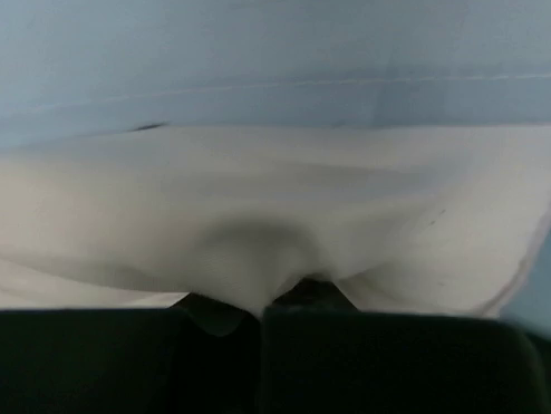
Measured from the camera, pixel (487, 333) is 33 millimeters away.
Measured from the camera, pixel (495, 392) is 30 millimeters away.
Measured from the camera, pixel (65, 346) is 33 millimeters away.
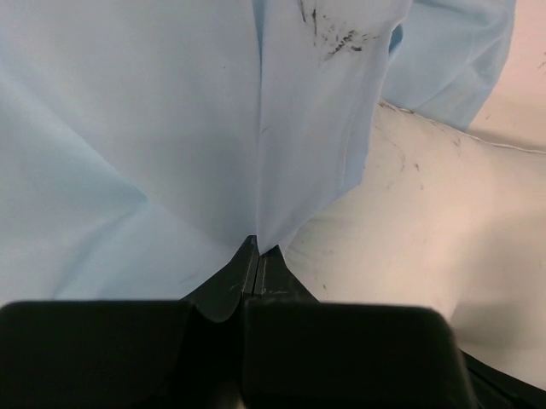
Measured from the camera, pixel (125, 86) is 190 millimeters away.
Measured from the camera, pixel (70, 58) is 184 millimeters away.
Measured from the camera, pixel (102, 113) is 191 millimeters away.
